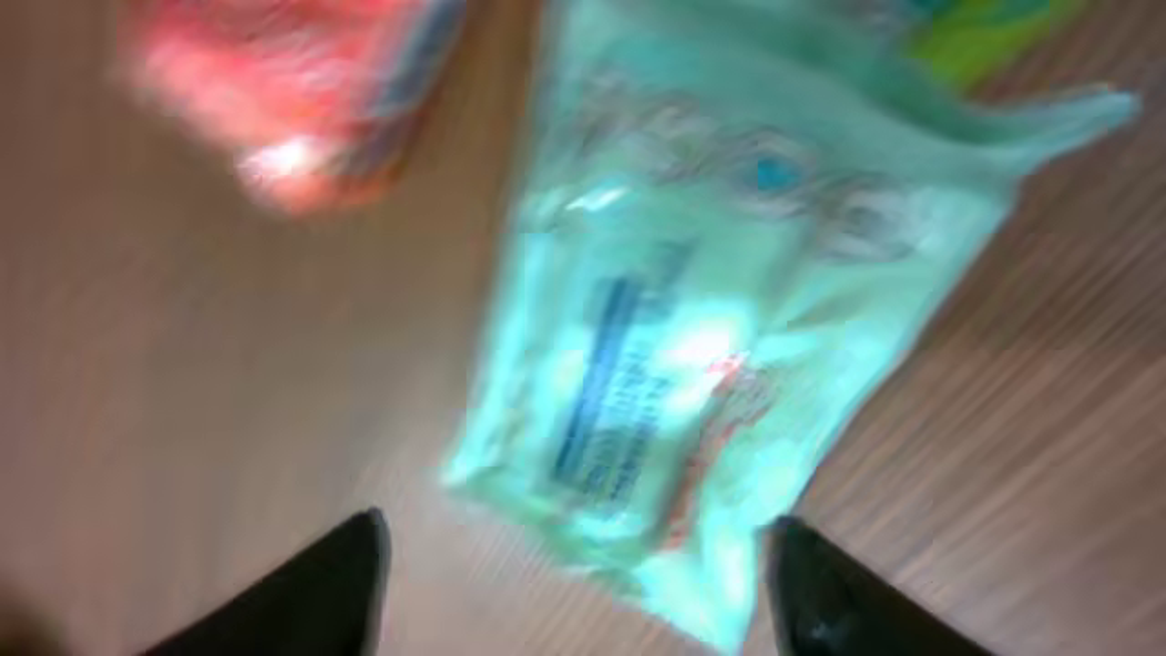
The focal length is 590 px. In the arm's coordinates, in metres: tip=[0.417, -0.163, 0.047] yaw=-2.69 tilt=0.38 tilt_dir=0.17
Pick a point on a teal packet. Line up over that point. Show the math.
Teal packet: pixel (729, 347)
Going straight down, the gripper lands at: (633, 445)
Offset right in the picture ≈ 0.017 m
Offset up in the picture ≈ 0.024 m
Picture right, in the arm's axes = (cos(yaw), sin(yaw)) = (cos(-2.69), sin(-2.69)) = (-0.900, -0.436)
Picture up, in the arm's axes = (-sin(yaw), cos(yaw)) = (0.436, -0.900)
Move = offset right * picture right + offset up * picture up = 0.017 * (-0.900, -0.436) + 0.024 * (0.436, -0.900) = (-0.005, -0.029) m
New position = tip + move = (0.417, -0.163) + (-0.005, -0.029) = (0.412, -0.192) m
Distance to move = sqrt((-0.005)^2 + (-0.029)^2) = 0.029 m
Already lined up (within 0.02 m)? 0.029 >= 0.02, so no
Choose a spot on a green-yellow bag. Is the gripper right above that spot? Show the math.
Green-yellow bag: pixel (984, 28)
Going straight down, the gripper lands at: (633, 445)
Offset right in the picture ≈ 0.052 m
Offset up in the picture ≈ 0.080 m
Picture right, in the arm's axes = (cos(yaw), sin(yaw)) = (cos(-2.69), sin(-2.69)) = (-0.900, -0.436)
Picture up, in the arm's axes = (-sin(yaw), cos(yaw)) = (0.436, -0.900)
Move = offset right * picture right + offset up * picture up = 0.052 * (-0.900, -0.436) + 0.080 * (0.436, -0.900) = (-0.012, -0.095) m
New position = tip + move = (0.417, -0.163) + (-0.012, -0.095) = (0.405, -0.258) m
Distance to move = sqrt((-0.012)^2 + (-0.095)^2) = 0.096 m
Lined up (within 0.02 m)? 0.096 >= 0.02, so no
